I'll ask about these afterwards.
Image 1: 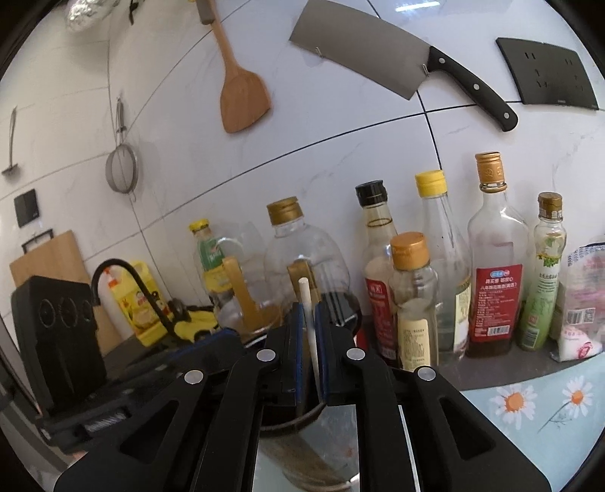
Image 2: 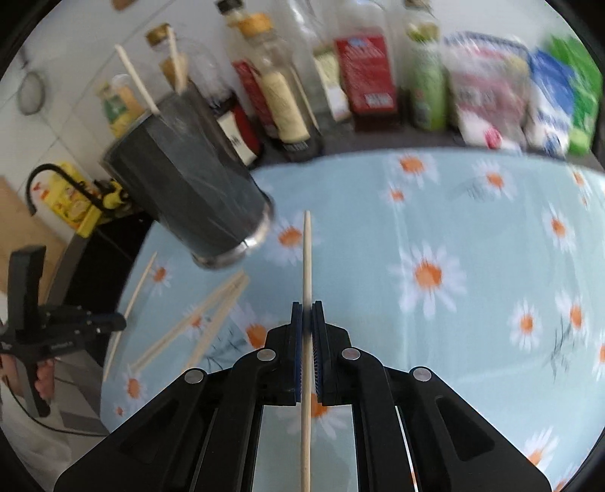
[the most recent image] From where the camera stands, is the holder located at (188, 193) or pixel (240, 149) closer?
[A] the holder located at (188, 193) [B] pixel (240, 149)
[A] the holder located at (188, 193)
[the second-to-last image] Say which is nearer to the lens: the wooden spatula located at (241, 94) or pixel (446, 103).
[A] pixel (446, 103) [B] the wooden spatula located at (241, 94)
[A] pixel (446, 103)
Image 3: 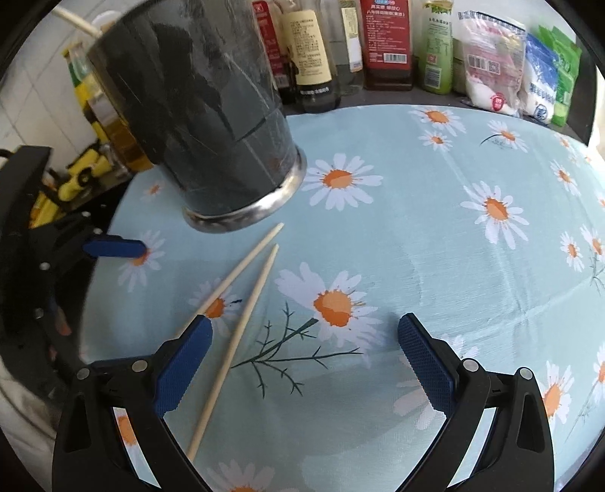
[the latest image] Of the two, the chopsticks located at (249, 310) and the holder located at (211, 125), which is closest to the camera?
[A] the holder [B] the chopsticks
[A] the holder
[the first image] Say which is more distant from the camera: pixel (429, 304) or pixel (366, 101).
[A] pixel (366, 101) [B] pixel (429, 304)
[A] pixel (366, 101)
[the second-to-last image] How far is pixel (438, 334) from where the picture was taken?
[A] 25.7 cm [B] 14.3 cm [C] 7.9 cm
[B] 14.3 cm
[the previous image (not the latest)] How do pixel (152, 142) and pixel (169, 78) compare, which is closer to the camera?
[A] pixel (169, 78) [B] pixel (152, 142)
[B] pixel (152, 142)
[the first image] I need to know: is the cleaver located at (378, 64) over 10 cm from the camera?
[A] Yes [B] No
[A] Yes
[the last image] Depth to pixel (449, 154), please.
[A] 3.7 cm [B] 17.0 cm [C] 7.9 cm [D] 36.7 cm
[B] 17.0 cm
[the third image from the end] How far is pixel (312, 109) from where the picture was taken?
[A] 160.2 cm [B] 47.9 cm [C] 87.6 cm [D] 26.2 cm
[D] 26.2 cm
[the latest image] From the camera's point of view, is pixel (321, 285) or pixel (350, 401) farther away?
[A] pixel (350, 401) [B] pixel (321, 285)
[B] pixel (321, 285)
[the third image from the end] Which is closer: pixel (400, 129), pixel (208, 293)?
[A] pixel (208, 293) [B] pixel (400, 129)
[B] pixel (400, 129)
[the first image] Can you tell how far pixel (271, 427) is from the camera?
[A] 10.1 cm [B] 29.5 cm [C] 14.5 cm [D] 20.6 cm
[A] 10.1 cm
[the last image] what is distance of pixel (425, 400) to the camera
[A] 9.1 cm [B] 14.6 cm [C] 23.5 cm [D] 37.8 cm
[A] 9.1 cm
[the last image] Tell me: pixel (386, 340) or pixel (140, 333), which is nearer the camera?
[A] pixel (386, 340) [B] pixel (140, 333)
[A] pixel (386, 340)
